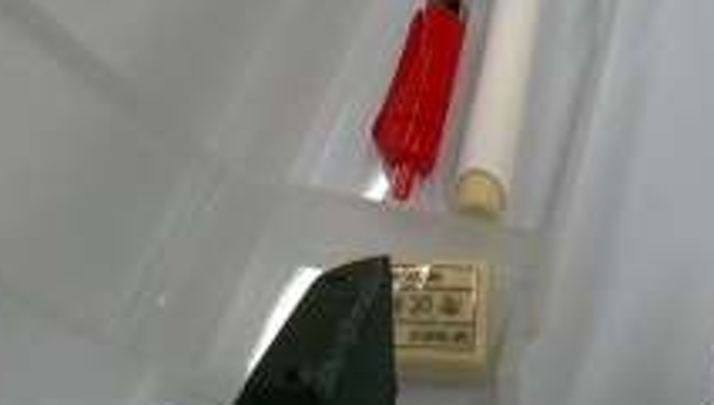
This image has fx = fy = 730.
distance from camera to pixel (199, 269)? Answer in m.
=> 0.173
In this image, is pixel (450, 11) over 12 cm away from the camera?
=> Yep.
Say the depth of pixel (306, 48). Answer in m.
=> 0.202
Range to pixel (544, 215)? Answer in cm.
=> 16.0
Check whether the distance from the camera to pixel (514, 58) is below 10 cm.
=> Nope.
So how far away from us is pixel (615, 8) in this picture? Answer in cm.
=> 18.8
